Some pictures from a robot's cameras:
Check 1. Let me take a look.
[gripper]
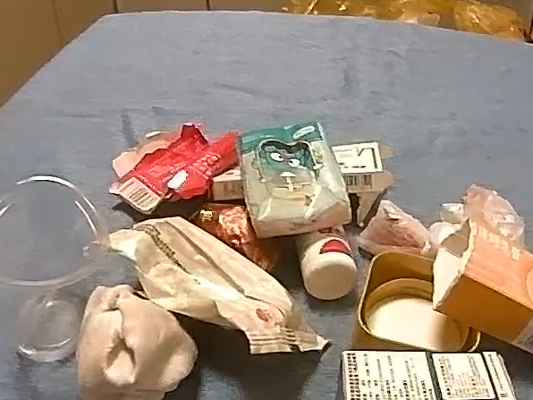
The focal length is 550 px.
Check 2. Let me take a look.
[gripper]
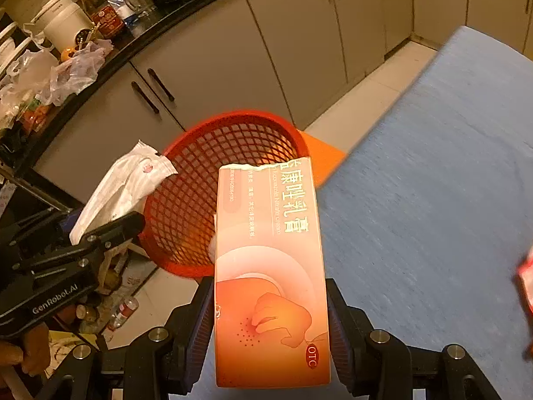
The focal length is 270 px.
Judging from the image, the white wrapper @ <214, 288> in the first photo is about 13cm long.
